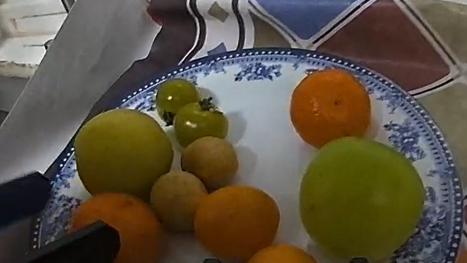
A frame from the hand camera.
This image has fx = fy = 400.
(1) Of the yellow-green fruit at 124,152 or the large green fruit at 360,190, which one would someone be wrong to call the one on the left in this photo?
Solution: the large green fruit
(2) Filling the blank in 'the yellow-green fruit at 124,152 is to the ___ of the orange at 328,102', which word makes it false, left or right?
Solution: right
